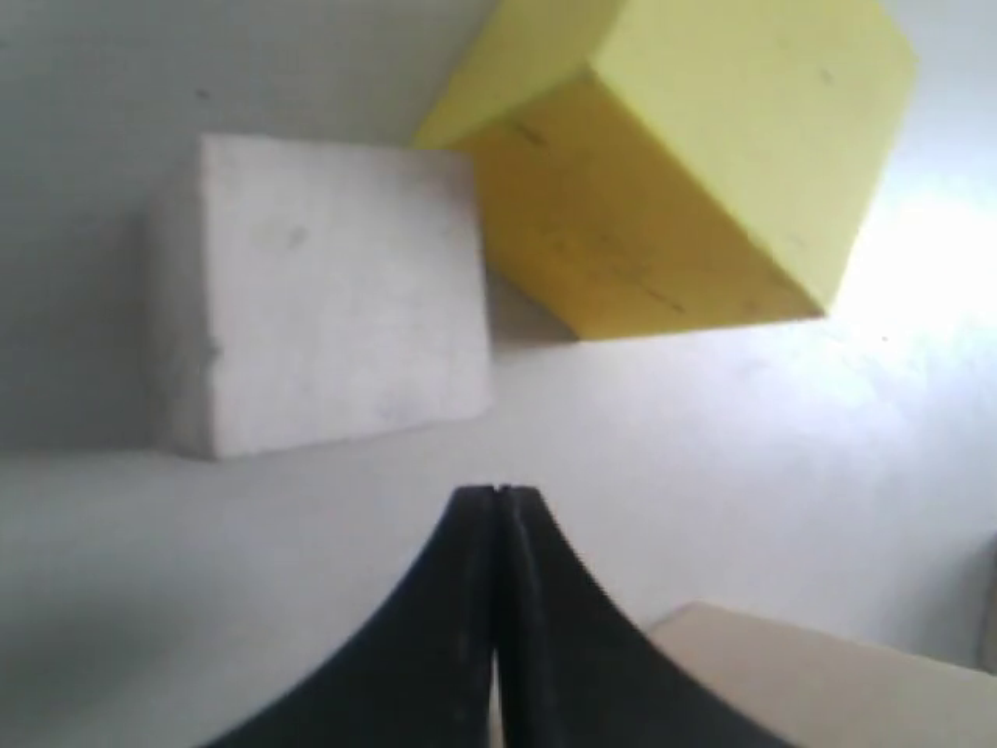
Operator: The yellow cube at (679, 155) within 10 centimetres of the fingers' ends? (Y/N)
Robot: Y
Operator: Left of the end effector or right of it, where's the large cube at (317, 287)?
Robot: Left
